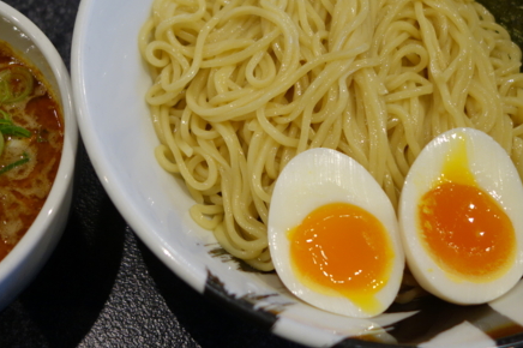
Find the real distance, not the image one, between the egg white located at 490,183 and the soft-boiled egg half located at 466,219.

0.016 meters

